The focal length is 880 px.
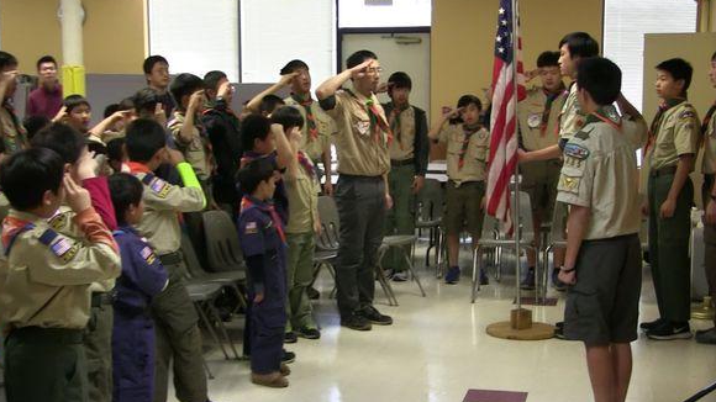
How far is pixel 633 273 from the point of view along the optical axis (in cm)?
363

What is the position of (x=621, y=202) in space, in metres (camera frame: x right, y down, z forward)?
(1.06, 0.01, 3.56)

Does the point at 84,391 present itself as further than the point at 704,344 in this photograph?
No

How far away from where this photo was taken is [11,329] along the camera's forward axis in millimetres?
2719

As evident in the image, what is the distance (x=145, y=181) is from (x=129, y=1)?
7422 mm

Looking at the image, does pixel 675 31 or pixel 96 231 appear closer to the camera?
pixel 96 231

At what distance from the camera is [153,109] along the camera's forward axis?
176 inches

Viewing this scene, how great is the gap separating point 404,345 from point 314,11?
585 cm

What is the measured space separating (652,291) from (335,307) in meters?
2.47

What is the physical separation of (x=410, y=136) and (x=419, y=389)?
3.48m

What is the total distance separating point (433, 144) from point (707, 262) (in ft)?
14.5

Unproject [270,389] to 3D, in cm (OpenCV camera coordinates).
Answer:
(-44, 96, 451)

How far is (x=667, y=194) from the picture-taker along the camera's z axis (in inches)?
214

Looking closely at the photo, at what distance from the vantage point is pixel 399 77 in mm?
7671

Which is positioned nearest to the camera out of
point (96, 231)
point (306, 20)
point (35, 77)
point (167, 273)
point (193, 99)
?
point (96, 231)

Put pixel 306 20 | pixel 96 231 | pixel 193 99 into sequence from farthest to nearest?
pixel 306 20 → pixel 193 99 → pixel 96 231

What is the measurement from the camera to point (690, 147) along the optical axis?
5.26m

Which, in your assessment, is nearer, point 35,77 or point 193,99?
point 193,99

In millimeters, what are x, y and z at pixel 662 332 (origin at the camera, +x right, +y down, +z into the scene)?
(1859, 803, 5409)

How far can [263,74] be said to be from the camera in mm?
10470

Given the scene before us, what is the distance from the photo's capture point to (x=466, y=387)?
4507 millimetres

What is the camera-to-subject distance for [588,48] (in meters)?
4.65

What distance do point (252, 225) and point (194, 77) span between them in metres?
1.38
